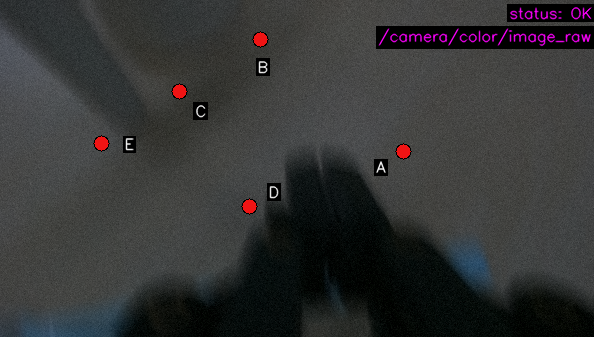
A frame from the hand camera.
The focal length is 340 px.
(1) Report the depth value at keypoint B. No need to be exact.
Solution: 7 inches
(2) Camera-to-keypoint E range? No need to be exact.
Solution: 6 inches
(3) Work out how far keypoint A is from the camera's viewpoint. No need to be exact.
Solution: 6 inches
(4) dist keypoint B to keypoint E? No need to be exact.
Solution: 4 inches
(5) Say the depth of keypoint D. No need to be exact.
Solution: 5 inches
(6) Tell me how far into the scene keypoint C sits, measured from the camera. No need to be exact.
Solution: 6 inches
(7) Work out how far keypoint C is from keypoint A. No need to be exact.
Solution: 4 inches
